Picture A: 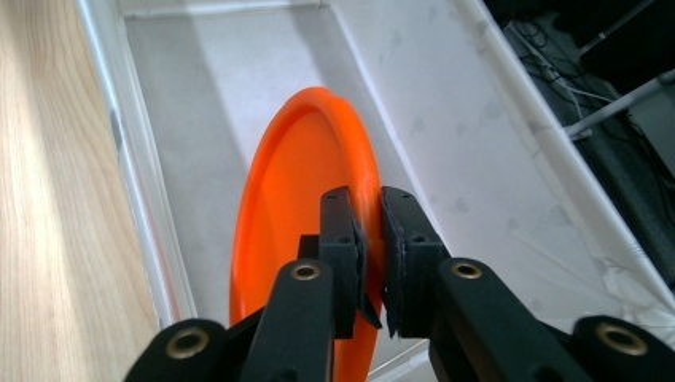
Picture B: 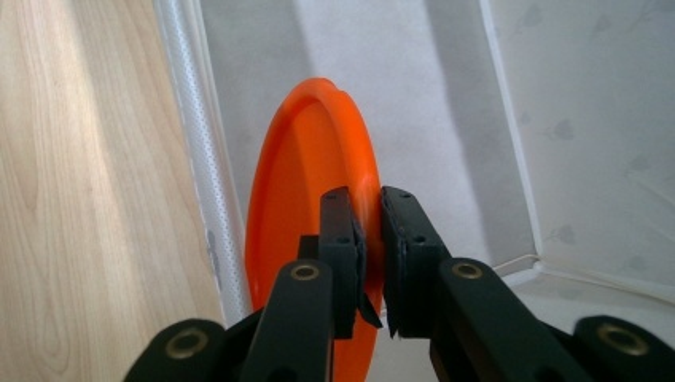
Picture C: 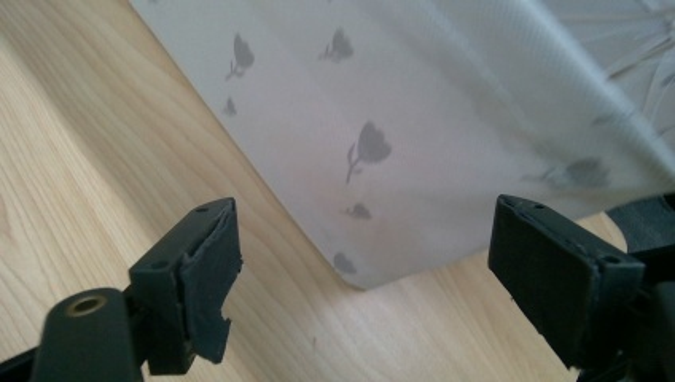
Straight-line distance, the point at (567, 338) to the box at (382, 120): 4.0 in.
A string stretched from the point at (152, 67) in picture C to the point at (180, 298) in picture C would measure 9.9 in.
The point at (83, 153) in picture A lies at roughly 12.9 in from the camera.
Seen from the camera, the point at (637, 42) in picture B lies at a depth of 8.9 in.
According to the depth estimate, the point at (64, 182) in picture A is 12.4 in from the camera.
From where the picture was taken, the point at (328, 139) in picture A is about 7.0 in away.
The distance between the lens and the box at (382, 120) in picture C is 5.7 in.
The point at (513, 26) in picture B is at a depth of 12.3 in.
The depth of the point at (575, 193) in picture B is 11.4 in.
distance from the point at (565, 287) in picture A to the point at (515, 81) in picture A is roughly 6.7 in
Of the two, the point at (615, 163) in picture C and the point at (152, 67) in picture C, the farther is the point at (152, 67) in picture C.
